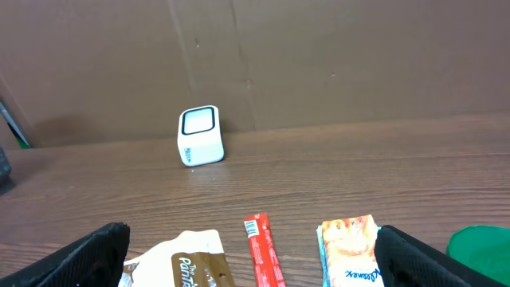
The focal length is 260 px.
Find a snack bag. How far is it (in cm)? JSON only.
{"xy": [185, 262], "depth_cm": 28.5}
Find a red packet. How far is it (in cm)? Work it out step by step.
Pixel: (266, 264)
Endpoints: (252, 255), (274, 249)
Span in pixels = sqrt((274 - 252)^2 + (255 - 249)^2) = 23 px
Real span ≈ 2.6 cm
Depth = focal length * real span / span in pixels = 260 * 2.6 / 23 = 29.4 cm
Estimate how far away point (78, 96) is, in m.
0.73
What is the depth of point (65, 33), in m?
0.65
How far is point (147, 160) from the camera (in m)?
0.61
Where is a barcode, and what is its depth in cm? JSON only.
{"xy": [250, 224], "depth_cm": 34.1}
